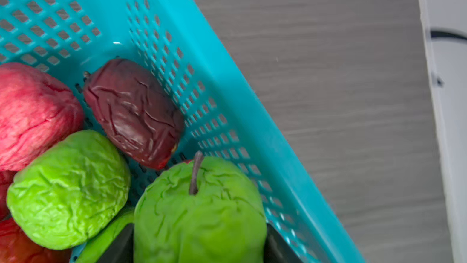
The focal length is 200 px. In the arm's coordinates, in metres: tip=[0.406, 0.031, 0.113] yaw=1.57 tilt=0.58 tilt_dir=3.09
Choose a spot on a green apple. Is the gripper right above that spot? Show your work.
Green apple: at (200, 229)
Spot straight below the gripper: (205, 232)
Error right in the image ≈ -0.003 m
Error up in the image ≈ 0.011 m
Image right, in the arm's axes = (cos(yaw), sin(yaw)) = (cos(1.57), sin(1.57)) = (0.001, 1.000)
Image up, in the arm's axes = (-sin(yaw), cos(yaw)) = (-1.000, 0.001)
Move = error right · image right + error up · image up = -0.003 · (0.001, 1.000) + 0.011 · (-1.000, 0.001) = (-0.011, -0.003) m
Goal = tip + move = (0.406, 0.031) + (-0.011, -0.003) = (0.395, 0.028) m
Length of the move = √((-0.011)² + (-0.003)²) = 0.011 m
Lined up (within 0.02 m)? 0.011 < 0.02, so yes
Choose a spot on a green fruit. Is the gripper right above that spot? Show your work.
Green fruit: at (67, 194)
Spot straight below the gripper: (205, 232)
Error right in the image ≈ -0.083 m
Error up in the image ≈ 0.009 m
Image right, in the arm's axes = (cos(yaw), sin(yaw)) = (cos(1.57), sin(1.57)) = (0.001, 1.000)
Image up, in the arm's axes = (-sin(yaw), cos(yaw)) = (-1.000, 0.001)
Move = error right · image right + error up · image up = -0.083 · (0.001, 1.000) + 0.009 · (-1.000, 0.001) = (-0.009, -0.083) m
Goal = tip + move = (0.406, 0.031) + (-0.009, -0.083) = (0.397, -0.052) m
Length of the move = √((-0.009)² + (-0.083)²) = 0.083 m
Lined up (within 0.02 m)? 0.083 ≥ 0.02, so no
